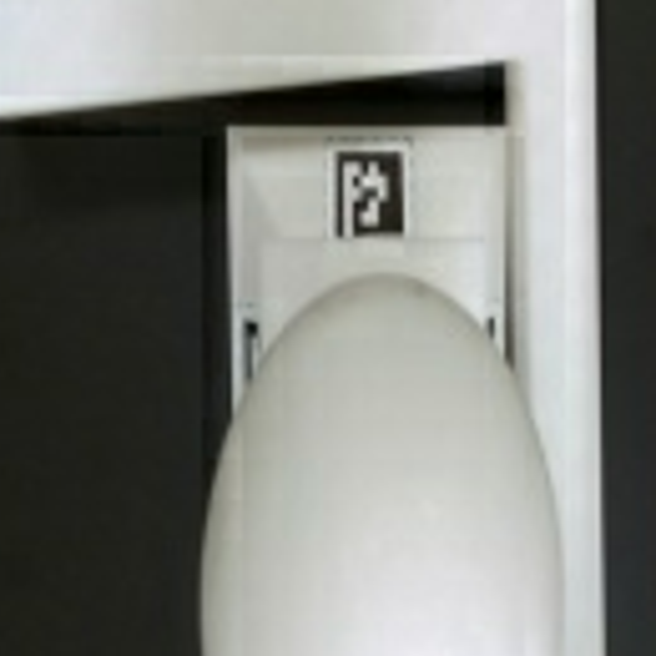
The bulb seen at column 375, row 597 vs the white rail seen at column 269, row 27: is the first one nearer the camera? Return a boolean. True
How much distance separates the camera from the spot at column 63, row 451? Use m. Roughly 0.260 meters from the viewpoint.
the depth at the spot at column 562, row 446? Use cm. Looks like 22.9 centimeters.
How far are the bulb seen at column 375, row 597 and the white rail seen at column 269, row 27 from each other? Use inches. Approximately 4.8 inches.
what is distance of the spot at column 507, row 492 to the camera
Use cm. Somewhere near 12.5 centimeters.
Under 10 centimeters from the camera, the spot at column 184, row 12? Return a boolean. False
